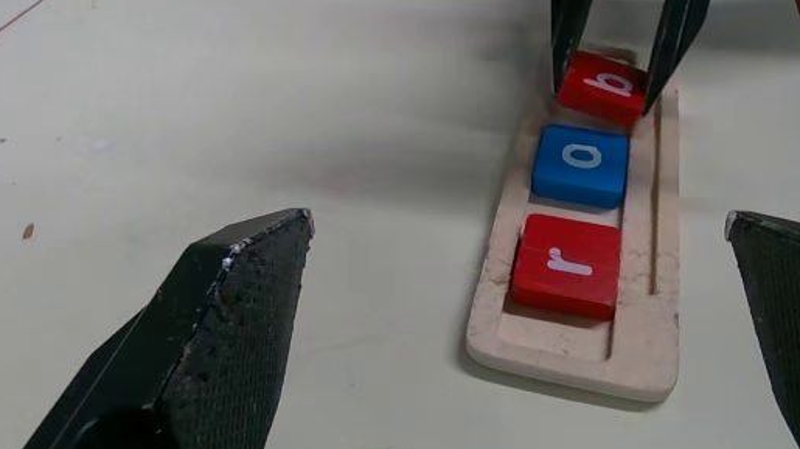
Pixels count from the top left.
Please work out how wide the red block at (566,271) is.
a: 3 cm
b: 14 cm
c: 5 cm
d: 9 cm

a

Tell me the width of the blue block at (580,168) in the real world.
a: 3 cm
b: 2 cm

a

